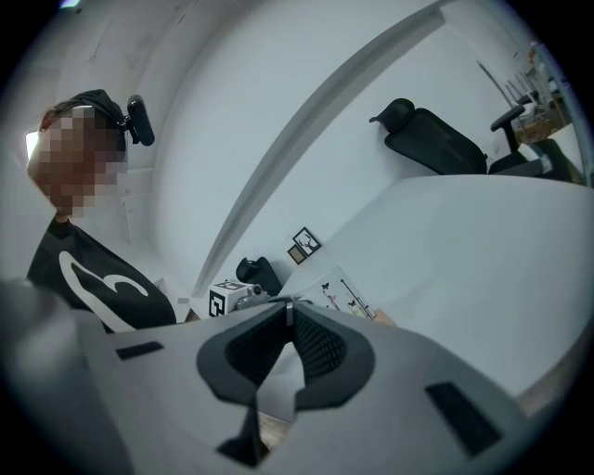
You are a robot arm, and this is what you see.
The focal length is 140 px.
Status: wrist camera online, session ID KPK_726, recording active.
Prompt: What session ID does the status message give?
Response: The session ID is KPK_726.

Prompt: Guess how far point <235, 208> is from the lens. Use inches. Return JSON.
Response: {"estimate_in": 43.9}

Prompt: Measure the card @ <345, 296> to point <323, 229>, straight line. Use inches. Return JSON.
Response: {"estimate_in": 35.1}

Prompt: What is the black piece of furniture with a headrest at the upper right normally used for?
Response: Sitting on

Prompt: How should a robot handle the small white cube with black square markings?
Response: Gently, without scratching its markings

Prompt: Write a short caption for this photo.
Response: Gripper's view of a white room

